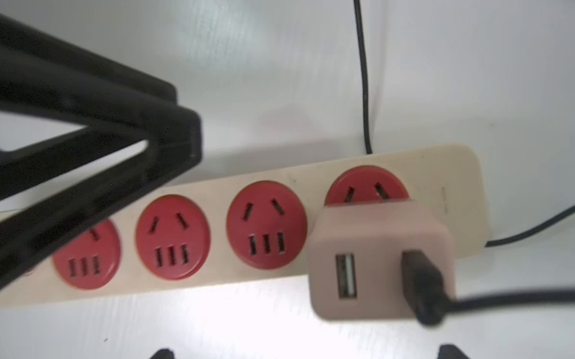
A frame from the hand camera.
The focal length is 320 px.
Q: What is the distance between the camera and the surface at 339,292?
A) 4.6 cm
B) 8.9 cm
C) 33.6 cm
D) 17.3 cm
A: B
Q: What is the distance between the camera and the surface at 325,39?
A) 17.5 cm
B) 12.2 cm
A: A
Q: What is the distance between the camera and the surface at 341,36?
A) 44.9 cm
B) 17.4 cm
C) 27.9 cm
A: B
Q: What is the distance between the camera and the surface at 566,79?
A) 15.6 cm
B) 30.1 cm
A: A
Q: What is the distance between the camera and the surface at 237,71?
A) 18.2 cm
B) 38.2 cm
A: A
